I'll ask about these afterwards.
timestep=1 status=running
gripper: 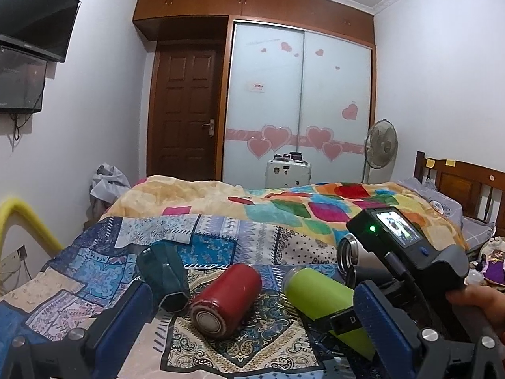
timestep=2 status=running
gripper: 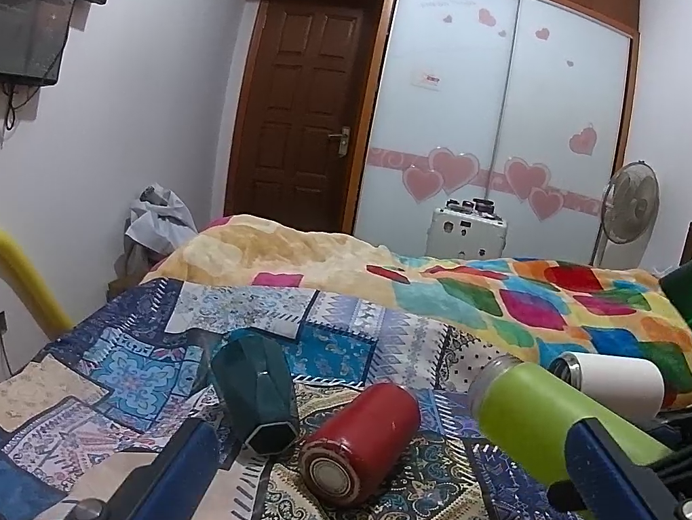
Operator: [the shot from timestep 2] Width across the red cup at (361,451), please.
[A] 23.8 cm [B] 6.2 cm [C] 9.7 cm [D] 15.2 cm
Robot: B
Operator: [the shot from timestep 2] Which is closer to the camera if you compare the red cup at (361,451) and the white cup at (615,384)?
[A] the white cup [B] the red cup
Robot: B
